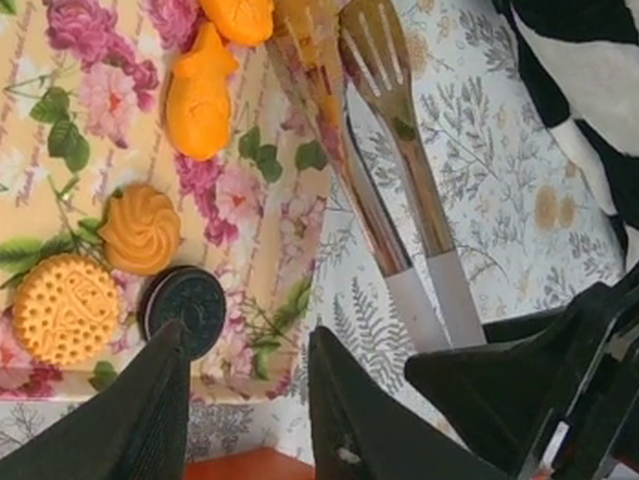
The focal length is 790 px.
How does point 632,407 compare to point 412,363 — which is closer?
point 632,407

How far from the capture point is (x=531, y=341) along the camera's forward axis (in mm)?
330

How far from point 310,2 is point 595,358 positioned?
212 millimetres

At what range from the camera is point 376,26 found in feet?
1.275

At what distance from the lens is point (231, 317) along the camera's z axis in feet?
1.360

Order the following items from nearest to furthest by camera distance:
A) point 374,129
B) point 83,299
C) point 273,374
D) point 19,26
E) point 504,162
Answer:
point 19,26
point 83,299
point 273,374
point 374,129
point 504,162

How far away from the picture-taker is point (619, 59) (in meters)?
0.494

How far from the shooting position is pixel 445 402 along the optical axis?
0.375 m

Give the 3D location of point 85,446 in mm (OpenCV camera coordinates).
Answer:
(-26, 23, 86)

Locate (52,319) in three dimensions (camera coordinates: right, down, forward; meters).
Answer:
(-0.112, 0.033, 0.322)

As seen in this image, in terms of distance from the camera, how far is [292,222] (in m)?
0.440

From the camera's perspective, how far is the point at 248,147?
407 mm

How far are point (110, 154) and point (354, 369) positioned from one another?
0.256m

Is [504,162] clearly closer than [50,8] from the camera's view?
No

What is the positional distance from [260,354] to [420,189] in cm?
12.9

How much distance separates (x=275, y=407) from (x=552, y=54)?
0.973 feet

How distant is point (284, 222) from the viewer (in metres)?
0.436

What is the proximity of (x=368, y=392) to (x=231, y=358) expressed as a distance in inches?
12.56

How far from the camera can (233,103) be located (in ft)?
1.300

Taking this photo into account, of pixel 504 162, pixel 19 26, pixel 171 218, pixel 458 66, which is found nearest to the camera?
pixel 19 26

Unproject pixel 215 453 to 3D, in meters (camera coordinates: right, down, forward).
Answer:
(-0.057, 0.114, 0.420)

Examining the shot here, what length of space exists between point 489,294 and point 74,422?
0.547 meters
